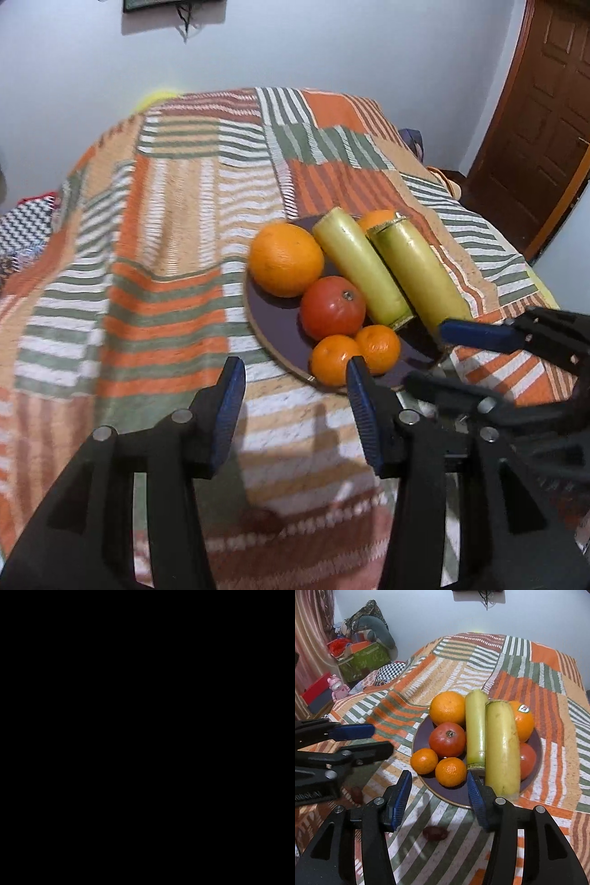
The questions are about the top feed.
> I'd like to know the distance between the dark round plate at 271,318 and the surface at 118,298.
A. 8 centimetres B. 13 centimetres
B
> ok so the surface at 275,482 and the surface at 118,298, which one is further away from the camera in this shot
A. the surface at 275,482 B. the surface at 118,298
B
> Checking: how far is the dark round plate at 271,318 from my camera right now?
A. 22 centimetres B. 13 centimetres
A
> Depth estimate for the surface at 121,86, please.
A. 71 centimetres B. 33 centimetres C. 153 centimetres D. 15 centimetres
A
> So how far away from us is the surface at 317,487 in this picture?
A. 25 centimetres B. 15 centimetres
B
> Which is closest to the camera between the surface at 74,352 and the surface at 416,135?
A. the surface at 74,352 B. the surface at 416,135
A
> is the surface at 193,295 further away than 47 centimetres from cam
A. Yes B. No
B
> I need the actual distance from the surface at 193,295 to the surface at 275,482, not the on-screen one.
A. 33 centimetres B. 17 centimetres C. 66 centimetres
B
